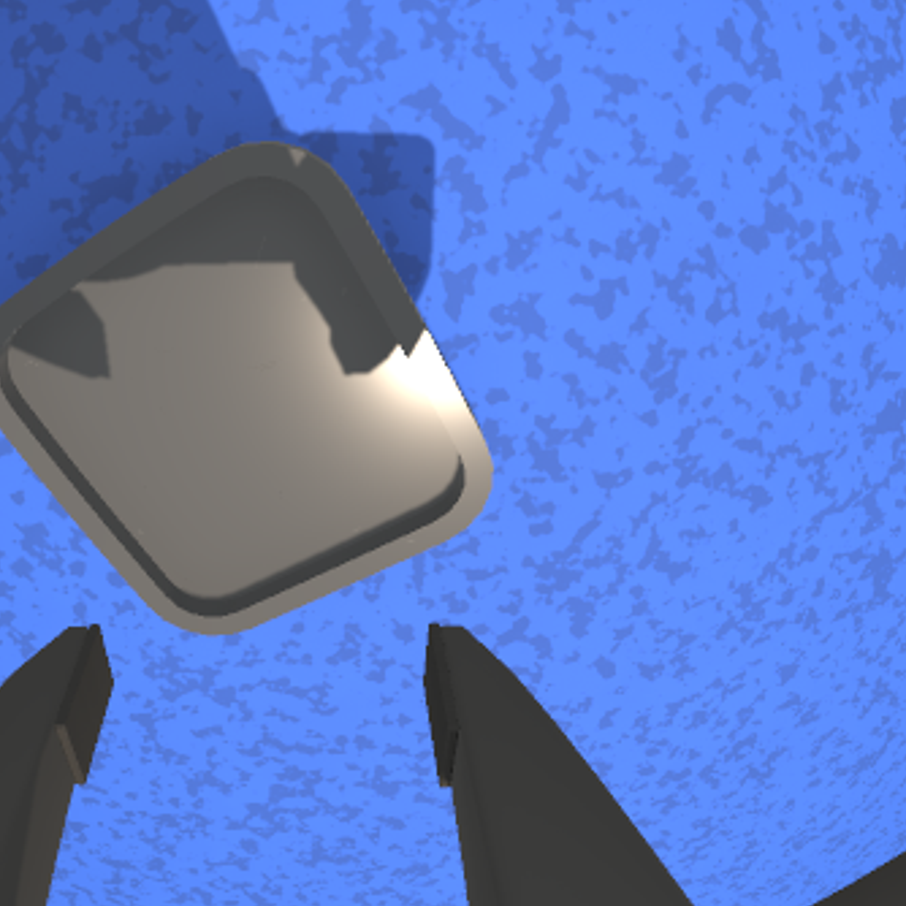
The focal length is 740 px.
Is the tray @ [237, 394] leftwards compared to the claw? yes
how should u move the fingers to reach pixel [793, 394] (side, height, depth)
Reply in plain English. 159 mm to the right, 19 mm up and 87 mm forward in the gripper frame.
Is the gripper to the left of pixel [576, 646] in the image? yes
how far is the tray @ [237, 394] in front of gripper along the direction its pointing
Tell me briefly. 88 mm along the approach axis.
